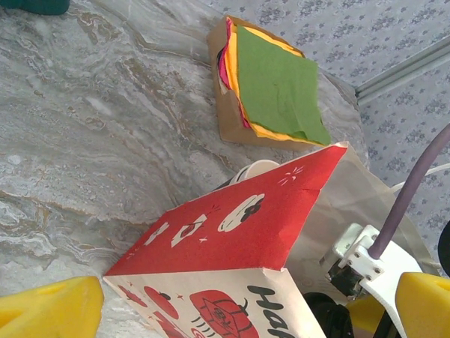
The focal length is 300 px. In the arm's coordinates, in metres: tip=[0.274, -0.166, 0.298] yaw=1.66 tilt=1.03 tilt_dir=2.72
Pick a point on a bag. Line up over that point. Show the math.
Bag: pixel (225, 225)
Going straight down, the gripper lands at: (72, 298)
Offset right in the image ≈ 0.049 m
Offset up in the image ≈ 0.046 m
Image right, in the arm's axes = (cos(yaw), sin(yaw)) = (cos(1.66), sin(1.66)) = (-0.089, 0.996)
Image up, in the arm's axes = (-sin(yaw), cos(yaw)) = (-0.996, -0.089)
Move = offset right × image right + offset up × image up = 0.049 × (-0.089, 0.996) + 0.046 × (-0.996, -0.089) = (-0.050, 0.045) m
New position = tip + move = (0.274, -0.166) + (-0.050, 0.045) = (0.224, -0.121) m
Length of the move = √((-0.050)² + 0.045²) = 0.067 m
Lined up to begin with (within 0.02 m)? 0.067 ≥ 0.02, so no
